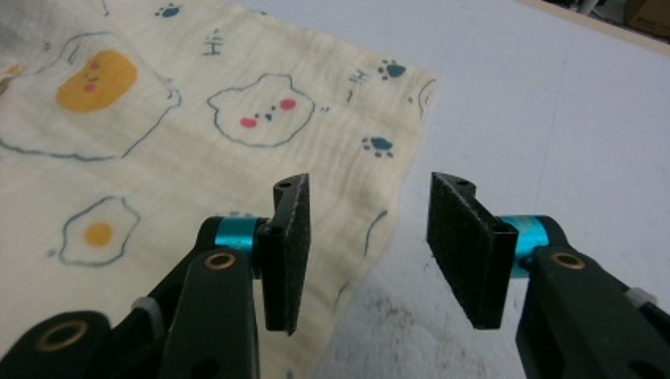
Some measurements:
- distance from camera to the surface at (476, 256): 7.7 cm
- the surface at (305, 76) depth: 19.7 cm
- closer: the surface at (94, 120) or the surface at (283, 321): the surface at (283, 321)
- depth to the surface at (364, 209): 15.1 cm
